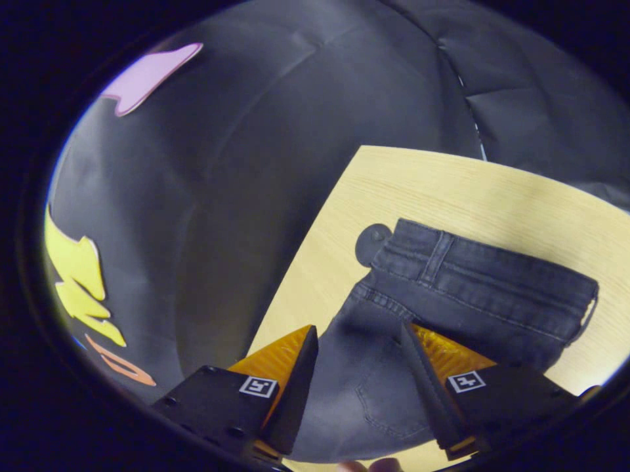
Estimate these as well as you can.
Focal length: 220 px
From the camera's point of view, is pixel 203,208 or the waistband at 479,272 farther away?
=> pixel 203,208
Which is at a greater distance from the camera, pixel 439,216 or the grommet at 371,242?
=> the grommet at 371,242
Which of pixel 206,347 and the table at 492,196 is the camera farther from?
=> pixel 206,347
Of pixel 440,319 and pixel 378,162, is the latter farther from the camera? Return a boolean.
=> true
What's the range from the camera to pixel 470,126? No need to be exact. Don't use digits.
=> forty-one centimetres
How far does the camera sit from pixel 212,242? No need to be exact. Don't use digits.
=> thirty-one centimetres
